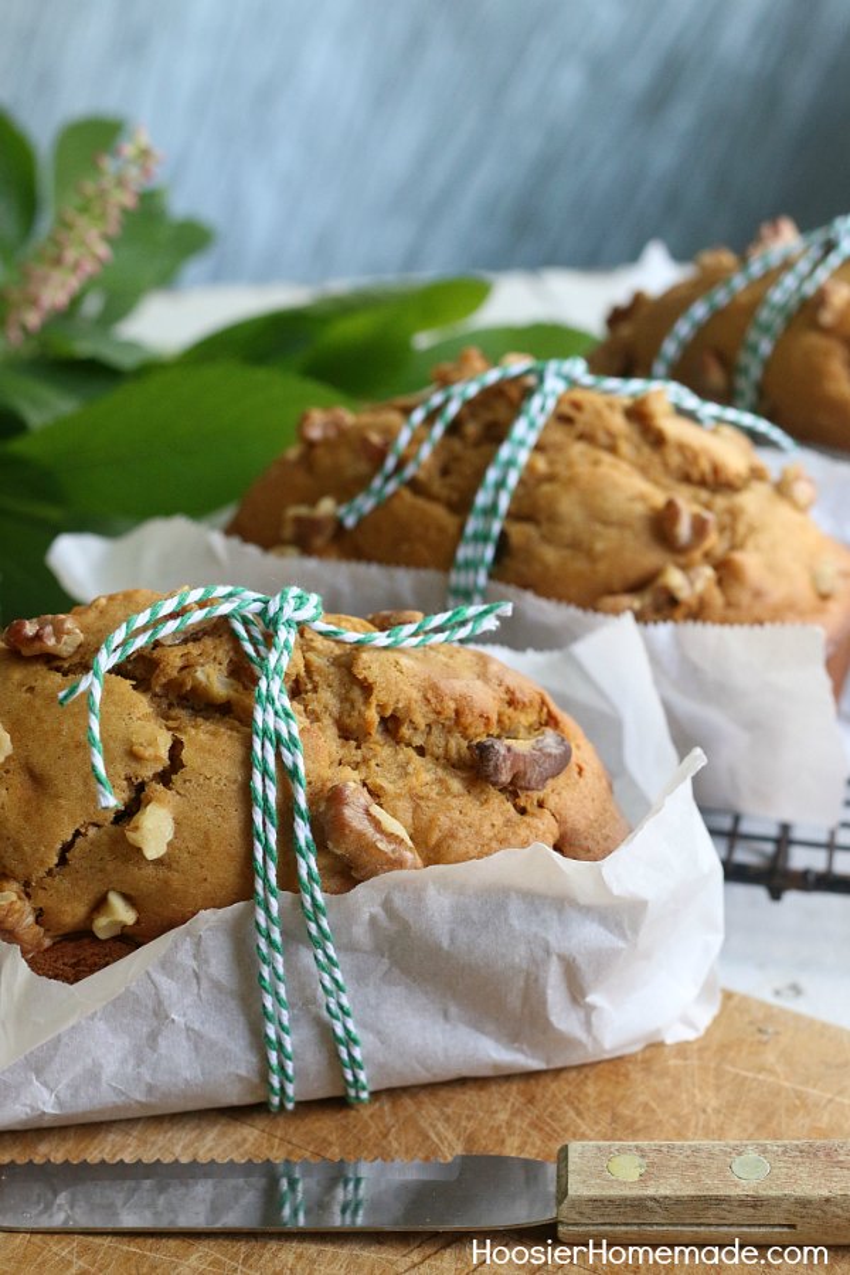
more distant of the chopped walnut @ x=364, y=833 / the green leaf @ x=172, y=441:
the green leaf
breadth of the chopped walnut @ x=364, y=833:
0.010 m
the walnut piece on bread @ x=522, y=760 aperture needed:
0.008 m
